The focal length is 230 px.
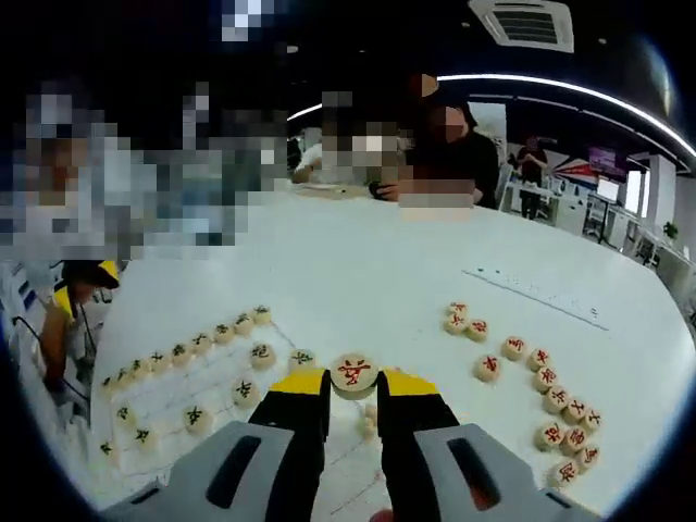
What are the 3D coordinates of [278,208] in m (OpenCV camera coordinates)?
(-0.293, -0.216, 0.854)

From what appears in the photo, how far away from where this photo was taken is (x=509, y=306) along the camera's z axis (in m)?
0.26

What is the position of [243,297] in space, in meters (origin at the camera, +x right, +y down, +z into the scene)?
(-0.160, 0.050, 0.304)

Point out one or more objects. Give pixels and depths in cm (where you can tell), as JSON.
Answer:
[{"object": "thin strip", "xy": [539, 300], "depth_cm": 25.7}, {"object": "white table", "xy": [359, 261], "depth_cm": 39.9}, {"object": "chessboard", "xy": [163, 406]}]

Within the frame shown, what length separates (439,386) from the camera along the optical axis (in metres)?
0.17

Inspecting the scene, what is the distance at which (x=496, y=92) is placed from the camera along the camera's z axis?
300.9cm

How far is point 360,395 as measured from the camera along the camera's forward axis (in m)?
0.10

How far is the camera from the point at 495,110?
2674mm

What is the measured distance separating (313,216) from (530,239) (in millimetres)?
640

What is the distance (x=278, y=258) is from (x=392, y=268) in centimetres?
21.1

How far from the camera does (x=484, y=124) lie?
9.458 feet

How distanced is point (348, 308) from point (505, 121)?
13.756 ft

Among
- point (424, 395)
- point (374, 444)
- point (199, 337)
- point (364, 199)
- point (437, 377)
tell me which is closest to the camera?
point (424, 395)

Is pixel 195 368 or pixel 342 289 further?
pixel 342 289

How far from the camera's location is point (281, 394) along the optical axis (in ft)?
0.25

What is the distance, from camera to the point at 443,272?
13.82 inches

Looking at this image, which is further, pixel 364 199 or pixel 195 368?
pixel 364 199

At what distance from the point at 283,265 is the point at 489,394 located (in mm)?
360
